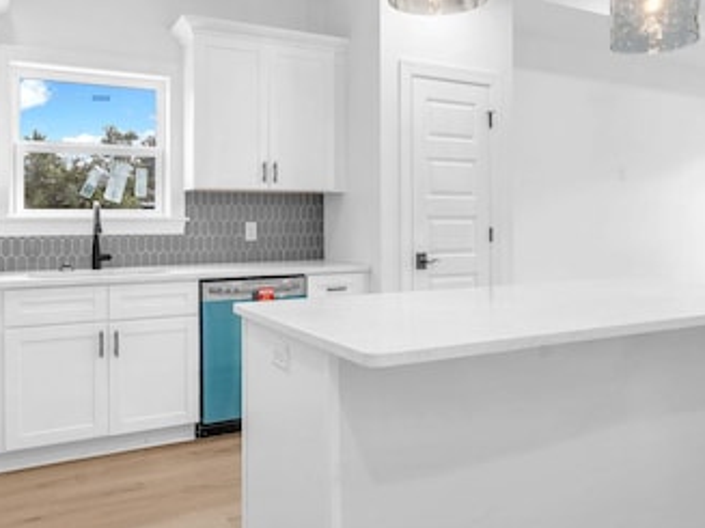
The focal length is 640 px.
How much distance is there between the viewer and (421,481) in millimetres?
1728

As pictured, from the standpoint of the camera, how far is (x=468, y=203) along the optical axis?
4174mm

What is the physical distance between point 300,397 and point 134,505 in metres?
1.48

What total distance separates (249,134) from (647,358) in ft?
8.56

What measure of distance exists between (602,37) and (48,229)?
15.0 feet

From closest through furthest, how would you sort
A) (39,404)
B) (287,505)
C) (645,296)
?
(287,505), (645,296), (39,404)

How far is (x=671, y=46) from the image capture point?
2.52 m

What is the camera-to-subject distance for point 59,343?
315 cm

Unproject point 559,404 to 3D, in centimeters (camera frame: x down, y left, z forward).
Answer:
(41, -61, 196)

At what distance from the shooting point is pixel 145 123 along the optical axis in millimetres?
3961

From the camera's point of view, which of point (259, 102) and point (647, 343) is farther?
point (259, 102)

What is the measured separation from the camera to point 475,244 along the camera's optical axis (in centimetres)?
422

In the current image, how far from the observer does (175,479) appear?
10.0 feet

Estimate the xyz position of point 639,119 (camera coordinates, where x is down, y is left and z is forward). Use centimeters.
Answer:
(-136, -267, 598)

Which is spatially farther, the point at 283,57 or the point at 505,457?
the point at 283,57

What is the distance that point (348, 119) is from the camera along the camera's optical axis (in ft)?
13.6

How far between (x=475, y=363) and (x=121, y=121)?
2.99 meters

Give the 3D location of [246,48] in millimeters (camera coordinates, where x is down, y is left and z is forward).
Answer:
(-1322, 649, 3819)

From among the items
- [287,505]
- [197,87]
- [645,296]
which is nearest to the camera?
[287,505]

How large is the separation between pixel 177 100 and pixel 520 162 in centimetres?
285

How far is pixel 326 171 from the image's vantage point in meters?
4.14

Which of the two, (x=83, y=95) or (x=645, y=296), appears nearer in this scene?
(x=645, y=296)

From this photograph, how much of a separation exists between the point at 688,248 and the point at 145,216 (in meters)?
5.23
